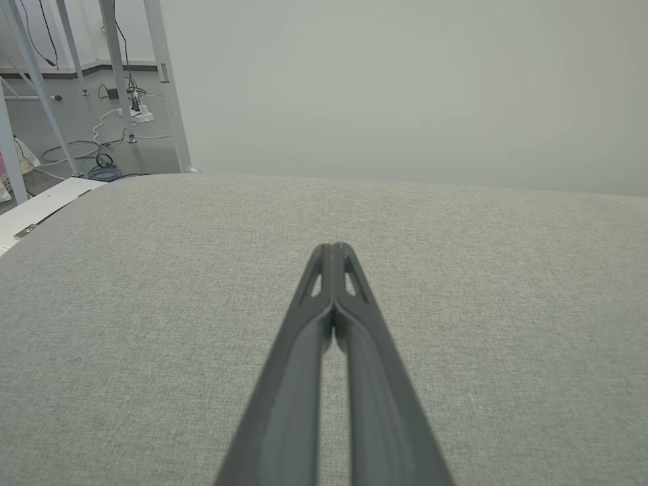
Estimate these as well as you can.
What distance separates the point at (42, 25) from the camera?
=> I'd estimate 2219 millimetres.
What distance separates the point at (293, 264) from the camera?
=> I'd estimate 299 millimetres.
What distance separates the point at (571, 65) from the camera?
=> I'd estimate 539 millimetres.
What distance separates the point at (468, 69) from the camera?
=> I'd estimate 557 millimetres.
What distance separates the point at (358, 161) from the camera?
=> I'd estimate 685 millimetres.
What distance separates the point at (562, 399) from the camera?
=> I'd estimate 210 millimetres.
